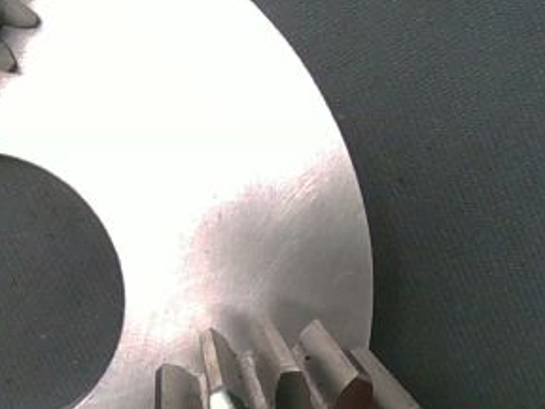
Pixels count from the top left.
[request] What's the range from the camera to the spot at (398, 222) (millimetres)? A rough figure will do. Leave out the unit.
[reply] 137
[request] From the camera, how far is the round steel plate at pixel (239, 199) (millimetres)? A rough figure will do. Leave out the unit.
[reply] 126
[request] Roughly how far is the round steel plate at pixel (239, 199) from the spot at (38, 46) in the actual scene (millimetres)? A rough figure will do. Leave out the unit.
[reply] 43
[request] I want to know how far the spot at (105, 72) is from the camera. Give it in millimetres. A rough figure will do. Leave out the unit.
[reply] 125
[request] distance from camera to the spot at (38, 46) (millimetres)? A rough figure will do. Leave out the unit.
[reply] 123
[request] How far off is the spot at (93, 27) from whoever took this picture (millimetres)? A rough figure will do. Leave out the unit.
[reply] 124
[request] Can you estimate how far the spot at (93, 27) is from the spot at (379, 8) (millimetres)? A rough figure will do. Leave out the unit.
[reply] 50
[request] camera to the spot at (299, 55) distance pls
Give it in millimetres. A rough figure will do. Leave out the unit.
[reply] 132
